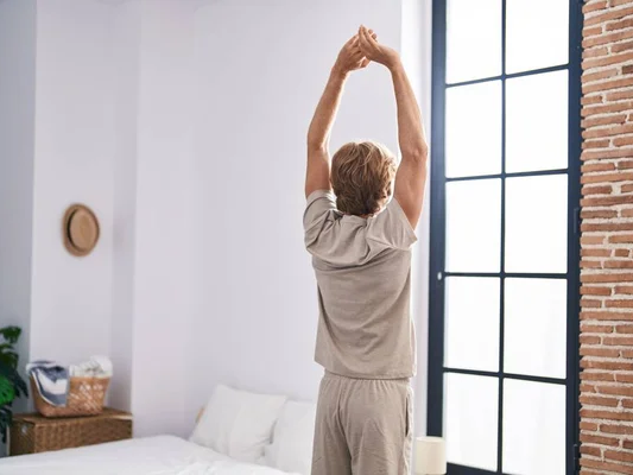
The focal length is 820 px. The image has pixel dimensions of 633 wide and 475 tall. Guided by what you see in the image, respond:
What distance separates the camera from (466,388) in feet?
13.2

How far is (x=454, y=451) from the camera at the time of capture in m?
4.05

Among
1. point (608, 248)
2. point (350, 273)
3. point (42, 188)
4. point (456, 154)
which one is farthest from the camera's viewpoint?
point (42, 188)

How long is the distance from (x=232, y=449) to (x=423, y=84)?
216 cm

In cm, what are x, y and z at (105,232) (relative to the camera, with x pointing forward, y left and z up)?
(526, 136, 3)

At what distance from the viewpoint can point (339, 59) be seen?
223 centimetres

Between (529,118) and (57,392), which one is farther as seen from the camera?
(57,392)

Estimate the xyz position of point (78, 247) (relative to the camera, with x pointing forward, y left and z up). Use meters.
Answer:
(5.07, 1.47, -0.06)

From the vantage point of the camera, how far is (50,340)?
5.01 metres

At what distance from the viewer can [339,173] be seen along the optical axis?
2.16m

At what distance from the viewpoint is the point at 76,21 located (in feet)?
17.0

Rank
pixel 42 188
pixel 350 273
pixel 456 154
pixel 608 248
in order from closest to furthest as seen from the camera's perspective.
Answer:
pixel 350 273 < pixel 608 248 < pixel 456 154 < pixel 42 188

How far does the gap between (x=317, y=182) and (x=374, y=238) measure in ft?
1.04

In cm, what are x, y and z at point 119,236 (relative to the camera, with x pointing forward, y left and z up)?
(522, 126, 0)

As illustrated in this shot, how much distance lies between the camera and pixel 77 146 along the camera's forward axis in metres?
5.17

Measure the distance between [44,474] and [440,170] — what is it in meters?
2.40

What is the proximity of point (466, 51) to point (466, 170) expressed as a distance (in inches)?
24.0

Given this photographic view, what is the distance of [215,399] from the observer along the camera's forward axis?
15.4ft

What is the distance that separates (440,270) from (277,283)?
990 millimetres

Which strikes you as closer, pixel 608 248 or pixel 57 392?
pixel 608 248

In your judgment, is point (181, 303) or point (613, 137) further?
point (181, 303)

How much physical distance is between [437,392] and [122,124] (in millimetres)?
2648

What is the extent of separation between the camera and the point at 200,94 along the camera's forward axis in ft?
17.4
